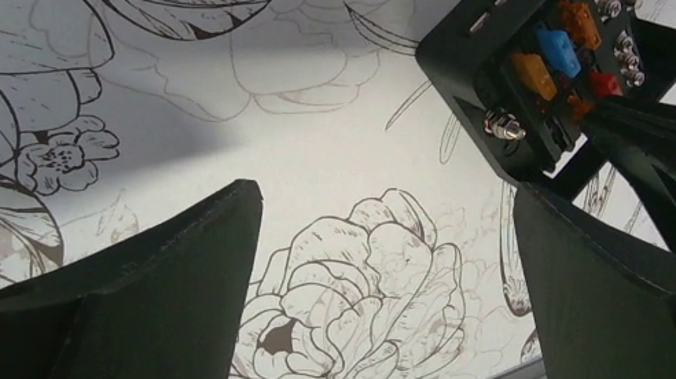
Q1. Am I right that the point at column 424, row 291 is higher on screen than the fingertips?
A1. No.

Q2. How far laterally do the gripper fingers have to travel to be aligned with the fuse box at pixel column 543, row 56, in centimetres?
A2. 5.8 centimetres to the right.

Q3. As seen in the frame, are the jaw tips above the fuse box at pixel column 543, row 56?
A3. No.

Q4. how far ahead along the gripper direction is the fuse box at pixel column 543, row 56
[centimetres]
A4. 5.5 centimetres.

